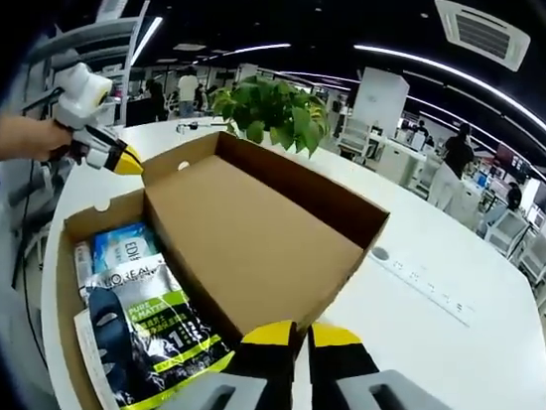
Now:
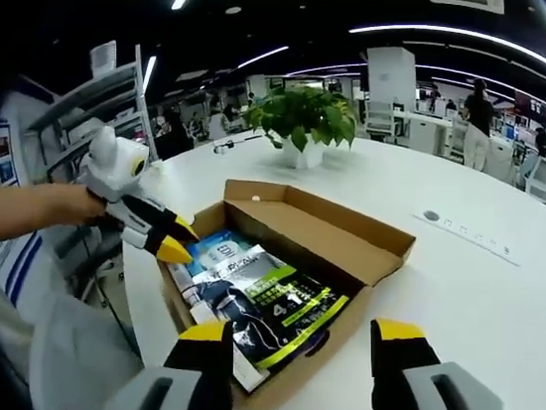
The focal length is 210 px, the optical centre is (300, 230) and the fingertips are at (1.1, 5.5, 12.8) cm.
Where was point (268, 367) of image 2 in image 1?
out of view
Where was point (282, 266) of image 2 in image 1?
[175, 290]
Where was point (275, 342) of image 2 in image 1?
[141, 390]
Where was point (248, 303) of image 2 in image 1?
[126, 330]
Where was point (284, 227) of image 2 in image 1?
[184, 238]
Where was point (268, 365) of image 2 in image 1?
out of view
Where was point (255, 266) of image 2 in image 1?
[149, 281]
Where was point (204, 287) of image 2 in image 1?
[91, 293]
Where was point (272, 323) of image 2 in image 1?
[143, 364]
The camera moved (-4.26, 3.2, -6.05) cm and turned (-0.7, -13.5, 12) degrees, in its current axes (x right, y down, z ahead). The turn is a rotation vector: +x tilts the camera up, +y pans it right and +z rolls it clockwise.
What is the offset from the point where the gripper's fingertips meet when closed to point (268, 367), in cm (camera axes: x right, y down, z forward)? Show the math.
Match in image 1: out of view, so can't triangulate
Depth ~ 14.5 cm
Right of the camera ~ -2.7 cm
Down from the camera ~ 11.4 cm
From the fingertips = (right, down, depth) - fingertips = (-2.7, 11.4, 14.5) - (1.1, 5.5, 12.8) = (-3.8, 5.9, 1.7) cm
Between the fingers? no
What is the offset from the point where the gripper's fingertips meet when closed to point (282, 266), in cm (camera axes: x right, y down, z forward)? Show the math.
Match in image 1: (175, 290)
Lens distortion: too large to triangulate
Depth ~ 26.0 cm
Right of the camera = (x - centre x) * depth / focal length = (282 - 300) * 26.0 / 210 = -2.2 cm
Down from the camera = (y - centre y) * depth / focal length = (266 - 230) * 26.0 / 210 = 4.5 cm
From the fingertips = (right, down, depth) - fingertips = (-2.2, 4.5, 26.0) - (1.1, 5.5, 12.8) = (-3.3, -1.0, 13.2) cm
Between the fingers? no
